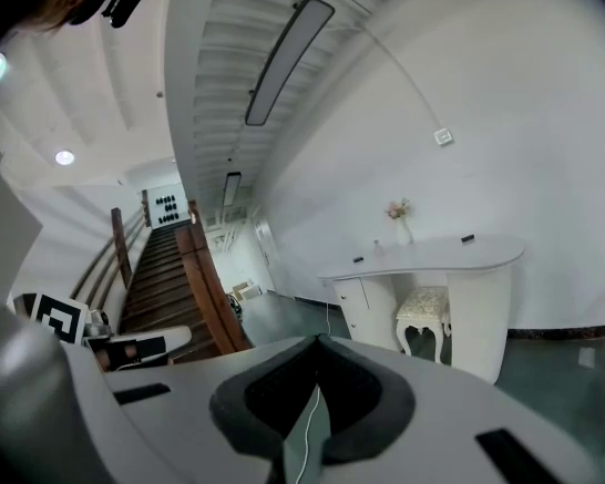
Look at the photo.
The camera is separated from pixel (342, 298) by 100.1 cm.
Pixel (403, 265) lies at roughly 65.4 cm from the camera.
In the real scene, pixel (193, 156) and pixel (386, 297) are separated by 230.6 cm, point to point.
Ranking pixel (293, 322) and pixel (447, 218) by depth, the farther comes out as pixel (293, 322).
